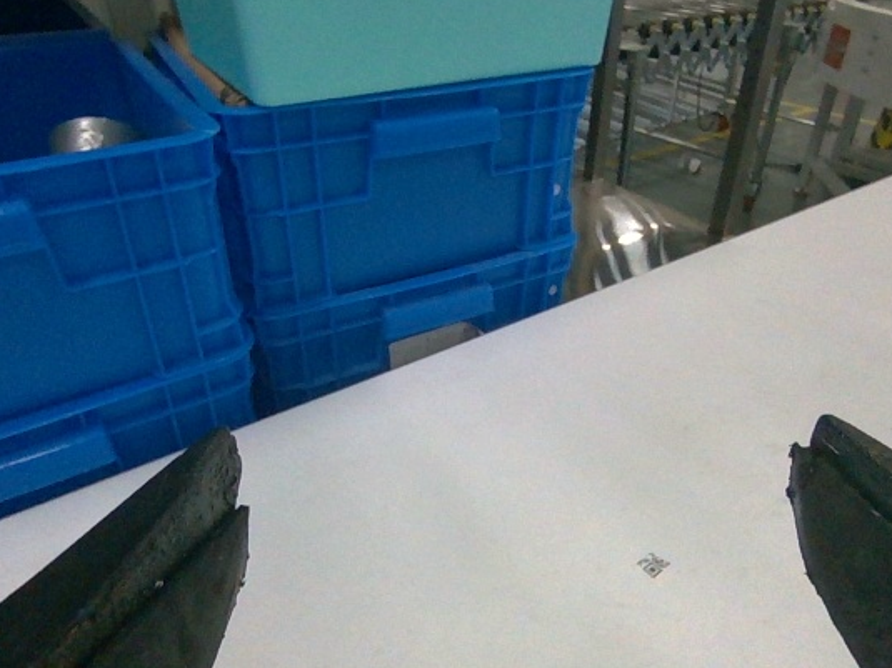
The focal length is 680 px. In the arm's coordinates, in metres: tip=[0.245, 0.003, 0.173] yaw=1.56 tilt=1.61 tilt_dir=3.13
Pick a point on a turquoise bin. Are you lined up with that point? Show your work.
Turquoise bin: pixel (300, 17)
Going straight down, the gripper lands: below the image
Offset right in the image ≈ -0.110 m
Offset up in the image ≈ 0.383 m
Image right, in the arm's axes = (cos(yaw), sin(yaw)) = (cos(1.56), sin(1.56)) = (0.011, 1.000)
Image up, in the arm's axes = (-sin(yaw), cos(yaw)) = (-1.000, 0.011)
Move = offset right * image right + offset up * image up = -0.110 * (0.011, 1.000) + 0.383 * (-1.000, 0.011) = (-0.384, -0.106) m
Target = tip + move = (0.245, 0.003) + (-0.384, -0.106) = (-0.139, -0.103) m
Length of the move = sqrt((-0.384)^2 + (-0.106)^2) = 0.398 m
Lined up (within 0.02 m)? 0.398 >= 0.02, so no
